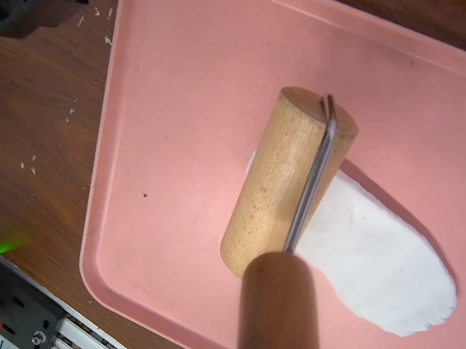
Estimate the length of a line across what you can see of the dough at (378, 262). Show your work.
Physical size ~ 7.4 cm
Edges: (345, 304), (409, 225)
Size in the image = sqrt((409 - 345)**2 + (304 - 225)**2) = 102 px
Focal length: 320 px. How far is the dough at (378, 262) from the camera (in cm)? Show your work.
Depth = focal length * physical size / size in the image = 320 * 7.4 / 102 = 23.2 cm
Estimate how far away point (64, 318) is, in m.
0.327
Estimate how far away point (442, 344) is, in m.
0.244
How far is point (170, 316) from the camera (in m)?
0.291
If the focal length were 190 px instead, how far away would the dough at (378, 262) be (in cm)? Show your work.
Depth = focal length * physical size / size in the image = 190 * 7.4 / 102 = 13.8 cm
